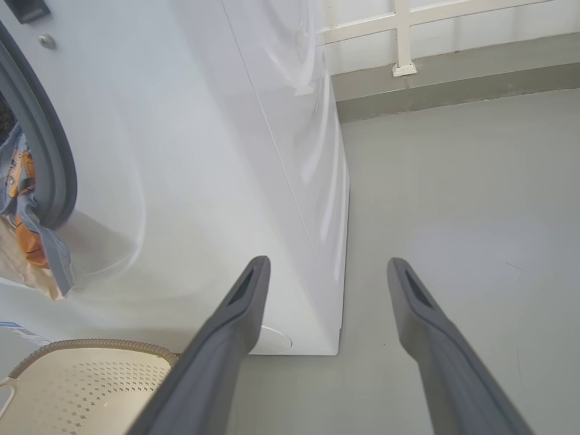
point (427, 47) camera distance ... 90 cm.
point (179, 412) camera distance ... 6 cm.
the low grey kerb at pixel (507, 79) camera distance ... 72 cm.
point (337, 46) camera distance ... 92 cm.
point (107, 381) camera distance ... 48 cm.
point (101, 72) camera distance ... 17 cm.
